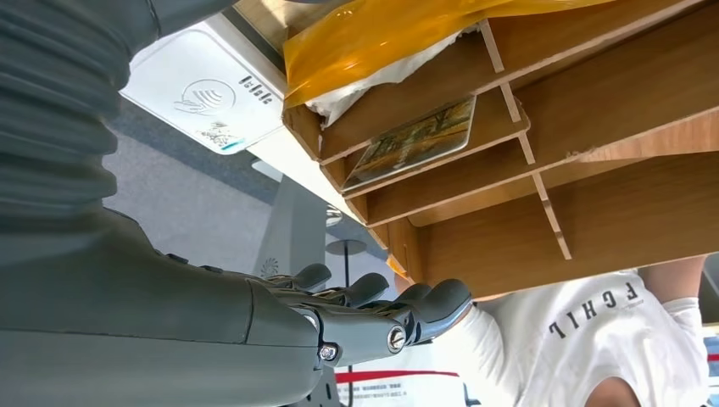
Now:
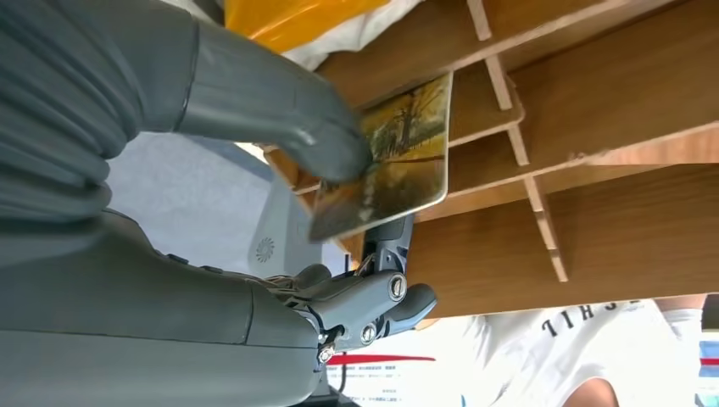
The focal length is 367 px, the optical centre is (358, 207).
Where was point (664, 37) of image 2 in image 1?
[628, 62]
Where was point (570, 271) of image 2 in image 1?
[572, 251]
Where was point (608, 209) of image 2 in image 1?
[599, 198]
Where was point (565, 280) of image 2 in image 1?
[570, 258]
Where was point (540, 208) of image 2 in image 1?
[546, 197]
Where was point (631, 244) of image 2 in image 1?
[620, 225]
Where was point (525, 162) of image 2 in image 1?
[532, 161]
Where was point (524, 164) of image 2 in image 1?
[531, 162]
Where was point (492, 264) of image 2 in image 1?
[506, 252]
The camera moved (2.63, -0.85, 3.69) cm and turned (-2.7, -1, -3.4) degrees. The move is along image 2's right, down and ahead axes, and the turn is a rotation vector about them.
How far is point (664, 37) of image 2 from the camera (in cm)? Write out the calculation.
Match in image 1: (628, 62)
Lens distortion: small
With the camera's turn undone = (628, 62) rotated by (2.7, 1, 3.4) degrees = (652, 57)
Parallax in y = 57 - 37 = 20 px
Pixels from centre = 57 - 207 = -150 px
Depth = (focal length * move down - pixels from centre * move ahead) / parallax = (367 * (-0.85) - (-150) * 3.69) / 20 = (-311.95 - (-553.5)) / 20 = 241.55 / 20 = 12.1 cm
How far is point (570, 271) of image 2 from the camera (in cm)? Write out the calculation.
Match in image 1: (572, 251)
Lens distortion: small
With the camera's turn undone = (572, 251) rotated by (2.7, 1, 3.4) degrees = (577, 247)
Parallax in y = 247 - 271 = -24 px
Pixels from centre = 247 - 207 = 40 px
Depth = (focal length * move down - pixels from centre * move ahead) / parallax = (367 * (-0.85) - 40 * 3.69) / (-24) = (-311.95 - 147.6) / (-24) = -459.55 / (-24) = 19.1 cm
